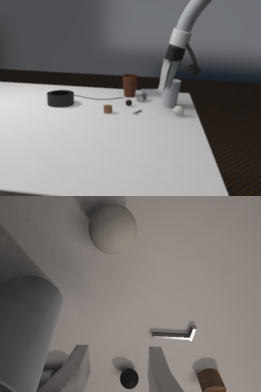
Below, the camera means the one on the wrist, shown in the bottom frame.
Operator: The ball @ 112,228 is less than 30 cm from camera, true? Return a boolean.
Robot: True
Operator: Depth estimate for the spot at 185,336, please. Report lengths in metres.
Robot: Looks like 0.239 m.
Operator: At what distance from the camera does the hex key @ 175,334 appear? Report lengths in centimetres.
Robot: Around 23.9 cm.
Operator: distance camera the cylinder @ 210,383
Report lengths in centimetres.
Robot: Roughly 26.7 cm from the viewpoint.
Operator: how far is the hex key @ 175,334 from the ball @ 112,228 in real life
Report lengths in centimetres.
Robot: Close to 16.5 cm.
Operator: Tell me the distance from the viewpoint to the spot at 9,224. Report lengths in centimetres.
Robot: That's 16.4 cm.
